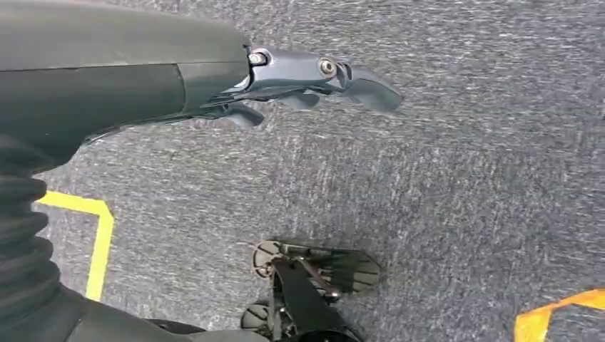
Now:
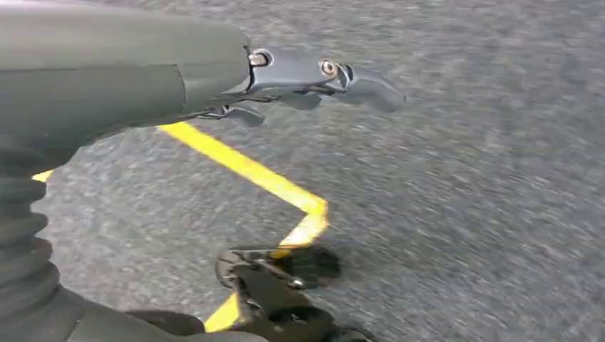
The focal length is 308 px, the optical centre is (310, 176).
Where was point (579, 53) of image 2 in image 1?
out of view
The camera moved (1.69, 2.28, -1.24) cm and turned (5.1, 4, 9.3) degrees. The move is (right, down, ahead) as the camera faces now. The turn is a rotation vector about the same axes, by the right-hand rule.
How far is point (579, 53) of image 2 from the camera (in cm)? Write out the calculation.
Same point in image 1: out of view, so can't triangulate
Depth ≈ 30.7 cm
